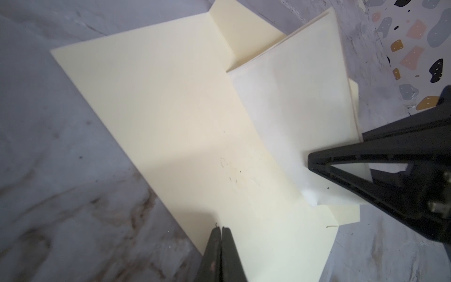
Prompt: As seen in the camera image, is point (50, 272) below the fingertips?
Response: Yes.

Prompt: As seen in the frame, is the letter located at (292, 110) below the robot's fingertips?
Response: No.

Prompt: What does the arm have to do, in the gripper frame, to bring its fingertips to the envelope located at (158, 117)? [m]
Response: It's 0.038 m to the left, 0.060 m up and 0.033 m forward.

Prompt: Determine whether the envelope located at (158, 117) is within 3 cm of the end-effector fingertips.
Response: no

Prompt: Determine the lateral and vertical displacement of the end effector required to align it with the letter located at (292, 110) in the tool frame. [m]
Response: The sideways and vertical offset from the gripper's axis to the letter located at (292, 110) is 0.053 m to the right and 0.060 m up.

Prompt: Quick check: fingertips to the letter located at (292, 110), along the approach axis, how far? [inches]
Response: 2.1 in more.

